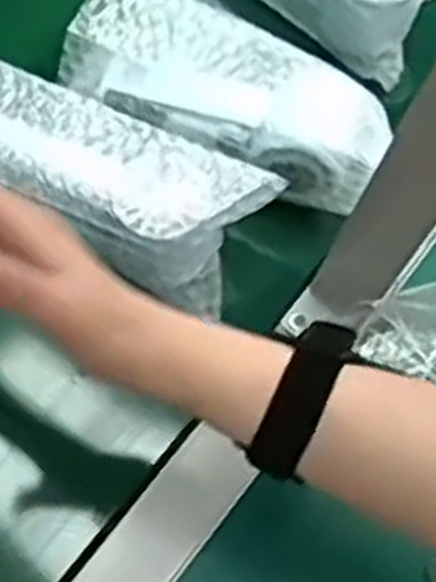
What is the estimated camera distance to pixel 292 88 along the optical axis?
0.604 meters

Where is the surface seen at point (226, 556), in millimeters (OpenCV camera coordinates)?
(5, 158, 615)

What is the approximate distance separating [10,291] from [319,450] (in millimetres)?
150

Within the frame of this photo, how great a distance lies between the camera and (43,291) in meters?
0.396

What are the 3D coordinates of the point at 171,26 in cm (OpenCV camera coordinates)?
(-2.8, -15.3, 60.4)

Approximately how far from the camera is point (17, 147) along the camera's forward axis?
56.3 cm

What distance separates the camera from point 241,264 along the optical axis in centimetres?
69.4

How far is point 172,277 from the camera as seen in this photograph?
1.864 feet

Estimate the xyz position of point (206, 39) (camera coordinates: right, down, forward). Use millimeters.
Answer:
(-7, -146, 605)

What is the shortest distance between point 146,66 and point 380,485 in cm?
28.7

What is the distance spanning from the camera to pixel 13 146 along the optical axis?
56.2 centimetres

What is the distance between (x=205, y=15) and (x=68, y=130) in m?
0.112

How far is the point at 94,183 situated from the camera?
0.564 metres

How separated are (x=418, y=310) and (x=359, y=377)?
15.8cm

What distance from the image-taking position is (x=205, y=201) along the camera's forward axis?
0.562m

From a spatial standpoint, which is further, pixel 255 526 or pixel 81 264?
pixel 255 526

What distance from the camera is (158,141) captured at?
568mm

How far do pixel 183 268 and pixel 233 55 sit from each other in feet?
0.430
